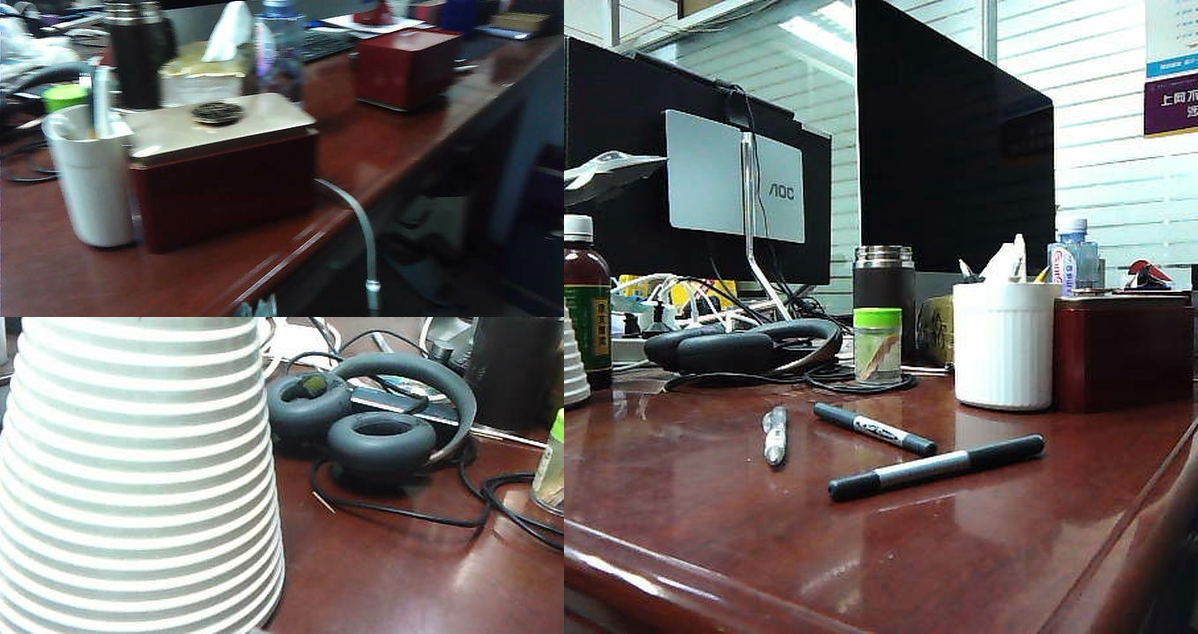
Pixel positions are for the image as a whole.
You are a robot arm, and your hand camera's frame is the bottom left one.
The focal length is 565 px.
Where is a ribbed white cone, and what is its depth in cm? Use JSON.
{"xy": [135, 427], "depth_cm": 23.7}
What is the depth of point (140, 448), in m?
0.240
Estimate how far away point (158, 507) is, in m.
0.248
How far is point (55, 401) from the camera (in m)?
0.235
